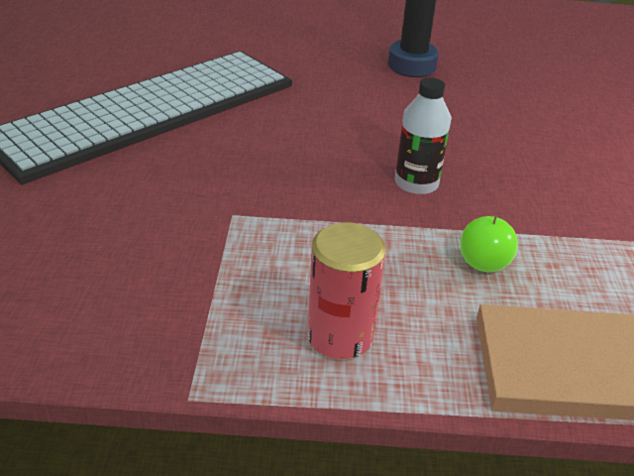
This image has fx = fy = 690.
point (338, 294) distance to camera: 60.4 cm
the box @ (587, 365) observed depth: 64.0 cm
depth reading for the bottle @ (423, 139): 83.1 cm
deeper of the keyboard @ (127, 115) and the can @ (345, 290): the keyboard
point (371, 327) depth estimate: 65.1 cm
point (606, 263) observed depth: 79.0 cm
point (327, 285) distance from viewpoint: 60.3 cm
